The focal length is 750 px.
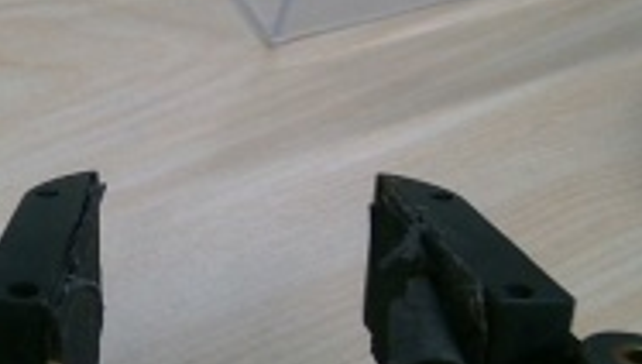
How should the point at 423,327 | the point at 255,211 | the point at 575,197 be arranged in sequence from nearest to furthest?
the point at 423,327 < the point at 255,211 < the point at 575,197

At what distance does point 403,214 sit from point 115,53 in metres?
0.105

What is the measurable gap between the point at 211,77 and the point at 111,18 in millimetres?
30

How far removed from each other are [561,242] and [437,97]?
0.046m

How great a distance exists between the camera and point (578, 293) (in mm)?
173

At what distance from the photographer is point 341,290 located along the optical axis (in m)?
0.155

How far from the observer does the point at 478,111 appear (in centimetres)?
20.0

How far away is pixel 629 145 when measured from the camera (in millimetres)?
208

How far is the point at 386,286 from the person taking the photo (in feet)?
0.329

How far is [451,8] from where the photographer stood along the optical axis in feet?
0.726

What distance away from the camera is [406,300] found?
92mm

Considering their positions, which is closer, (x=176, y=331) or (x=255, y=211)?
(x=176, y=331)

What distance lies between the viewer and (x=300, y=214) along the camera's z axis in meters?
0.164

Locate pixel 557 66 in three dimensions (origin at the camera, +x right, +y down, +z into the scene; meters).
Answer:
(0.063, -0.031, 0.220)

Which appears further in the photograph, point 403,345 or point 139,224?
point 139,224

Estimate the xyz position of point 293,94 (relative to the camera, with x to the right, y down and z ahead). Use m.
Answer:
(-0.007, -0.021, 0.185)

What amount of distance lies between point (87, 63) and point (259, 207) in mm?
55

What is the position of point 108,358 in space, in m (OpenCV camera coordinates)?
(-0.039, 0.032, 0.130)

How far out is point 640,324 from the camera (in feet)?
0.569

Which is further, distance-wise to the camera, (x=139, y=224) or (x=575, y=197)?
(x=575, y=197)

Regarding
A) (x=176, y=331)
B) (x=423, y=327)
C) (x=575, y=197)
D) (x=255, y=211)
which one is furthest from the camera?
(x=575, y=197)

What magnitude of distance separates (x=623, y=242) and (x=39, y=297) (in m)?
0.151
